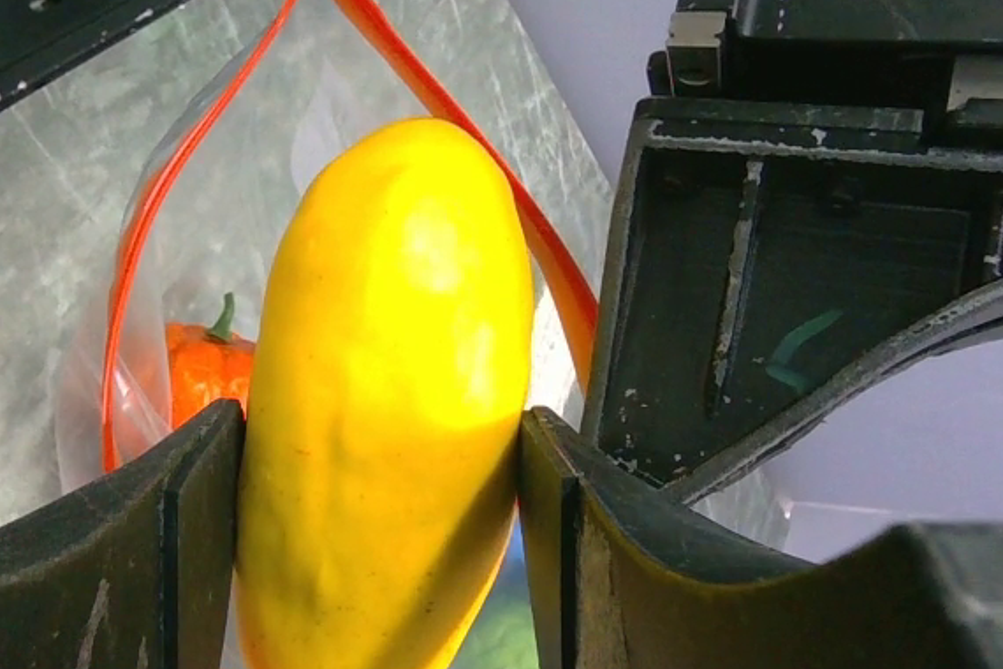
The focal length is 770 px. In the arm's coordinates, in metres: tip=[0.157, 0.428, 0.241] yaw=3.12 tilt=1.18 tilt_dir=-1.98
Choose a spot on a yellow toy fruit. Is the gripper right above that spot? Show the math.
Yellow toy fruit: pixel (386, 421)
Going straight down, the gripper lands at: (385, 424)
Gap right in the image: about -0.016 m
Gap up in the image: about 0.000 m
Image right, in the arm's axes = (cos(yaw), sin(yaw)) = (cos(3.12), sin(3.12)) = (-1.000, 0.022)
Image up, in the arm's axes = (-sin(yaw), cos(yaw)) = (-0.022, -1.000)
Move = gap right * image right + gap up * image up = -0.016 * (-1.000, 0.022) + 0.000 * (-0.022, -1.000) = (0.016, 0.000) m
Target = tip + move = (0.157, 0.428) + (0.016, 0.000) = (0.173, 0.428) m
Length of the move = sqrt(0.016^2 + 0.000^2) = 0.016 m
Lined up (within 0.02 m)? 0.016 < 0.02, so yes
